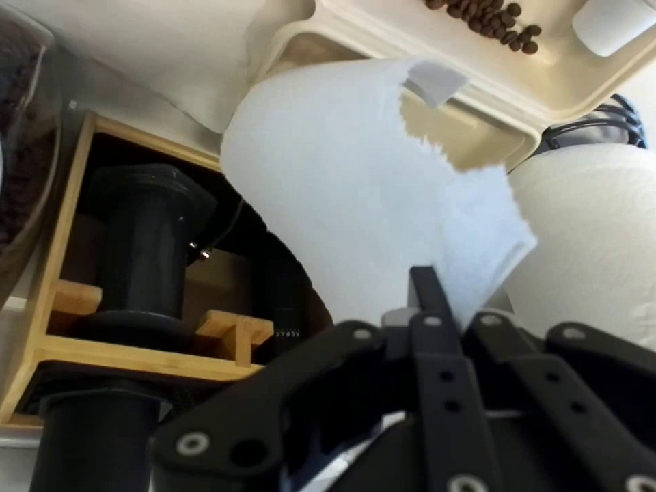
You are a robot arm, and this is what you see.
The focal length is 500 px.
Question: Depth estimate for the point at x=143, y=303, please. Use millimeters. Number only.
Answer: 337

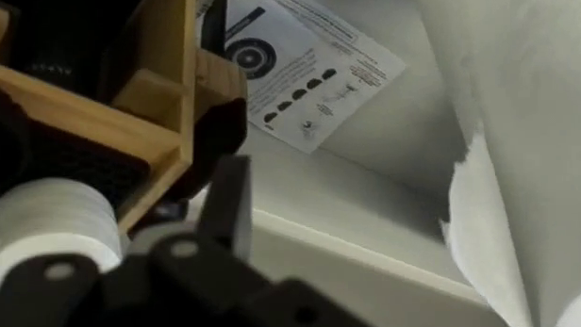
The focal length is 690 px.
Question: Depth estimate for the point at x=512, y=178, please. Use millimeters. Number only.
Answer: 279

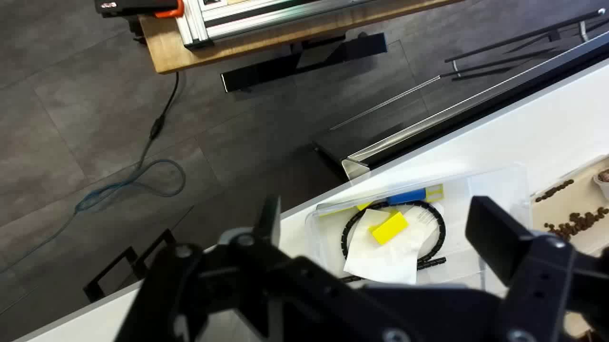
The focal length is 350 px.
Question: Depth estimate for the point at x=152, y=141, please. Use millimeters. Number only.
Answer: 1431

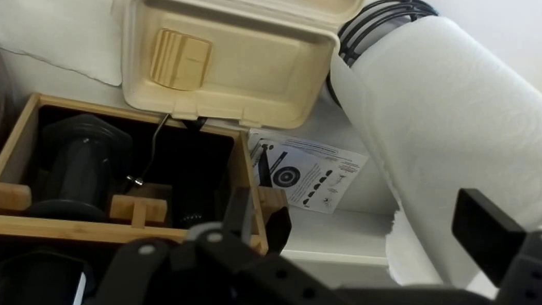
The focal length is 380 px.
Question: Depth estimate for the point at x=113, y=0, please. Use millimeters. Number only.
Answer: 390

